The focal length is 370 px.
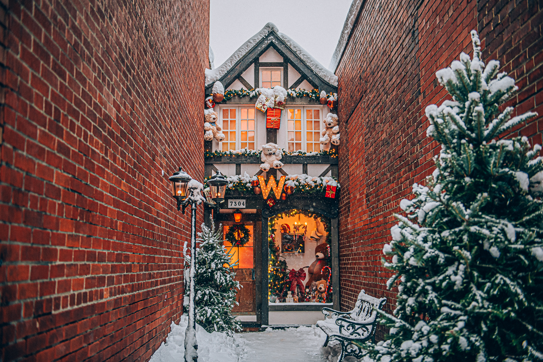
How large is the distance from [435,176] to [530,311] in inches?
35.6

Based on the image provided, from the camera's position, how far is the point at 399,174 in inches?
188

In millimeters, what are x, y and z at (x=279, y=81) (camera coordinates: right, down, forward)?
(208, -2478, 9312)

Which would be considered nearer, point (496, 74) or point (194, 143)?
point (496, 74)

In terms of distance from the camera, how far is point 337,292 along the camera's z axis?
8461 millimetres

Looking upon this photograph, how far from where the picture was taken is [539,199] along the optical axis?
2.06 metres

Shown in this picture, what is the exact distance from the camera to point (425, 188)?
8.00ft

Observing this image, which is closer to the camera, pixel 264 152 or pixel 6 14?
pixel 6 14

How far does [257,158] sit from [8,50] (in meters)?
7.08

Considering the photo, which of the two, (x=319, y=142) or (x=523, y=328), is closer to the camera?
(x=523, y=328)

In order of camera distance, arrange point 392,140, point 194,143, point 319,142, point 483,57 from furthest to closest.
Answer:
point 319,142
point 194,143
point 392,140
point 483,57

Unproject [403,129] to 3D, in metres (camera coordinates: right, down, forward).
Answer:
(1.65, -0.65, 4.70)

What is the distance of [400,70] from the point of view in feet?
15.9

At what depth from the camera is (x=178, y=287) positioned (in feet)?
18.8

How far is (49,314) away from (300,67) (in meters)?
8.10

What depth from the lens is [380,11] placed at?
5562mm

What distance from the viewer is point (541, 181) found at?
2.00 metres

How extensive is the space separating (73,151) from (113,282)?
118 centimetres

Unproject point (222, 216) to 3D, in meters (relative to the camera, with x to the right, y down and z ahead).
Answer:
(-1.21, 0.89, 9.34)

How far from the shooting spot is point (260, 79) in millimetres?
9289

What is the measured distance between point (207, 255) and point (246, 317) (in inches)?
125

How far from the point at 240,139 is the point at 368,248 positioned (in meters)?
4.22

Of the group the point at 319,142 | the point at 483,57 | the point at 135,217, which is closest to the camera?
the point at 483,57
